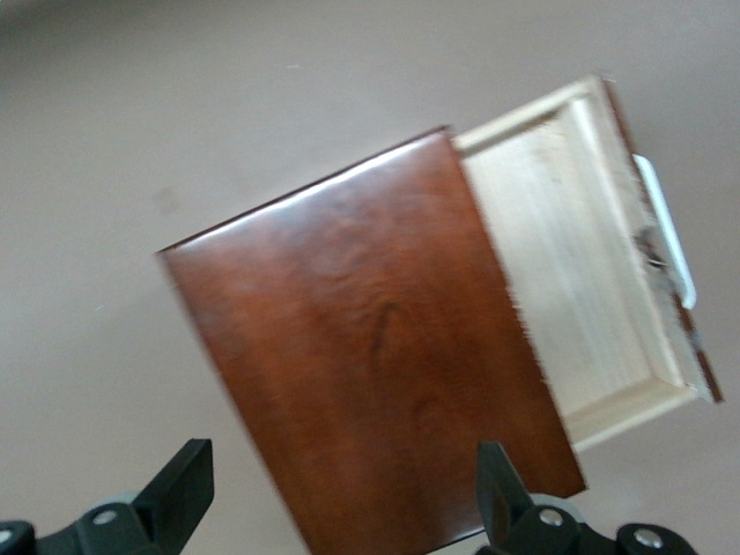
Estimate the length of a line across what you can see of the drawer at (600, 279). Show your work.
True size ~ 33.1 cm
Opposite edges: (533, 101), (652, 417)
Apparent size = sqrt((652 - 533)**2 + (417 - 101)**2) = 338 px
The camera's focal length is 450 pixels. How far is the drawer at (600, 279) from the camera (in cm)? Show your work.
Depth = focal length * true size / apparent size = 450 * 33.1 / 338 = 44.1 cm
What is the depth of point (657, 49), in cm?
54.2
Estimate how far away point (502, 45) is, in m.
0.54
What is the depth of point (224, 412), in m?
0.60
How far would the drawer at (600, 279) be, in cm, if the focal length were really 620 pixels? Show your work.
Depth = focal length * true size / apparent size = 620 * 33.1 / 338 = 60.7 cm
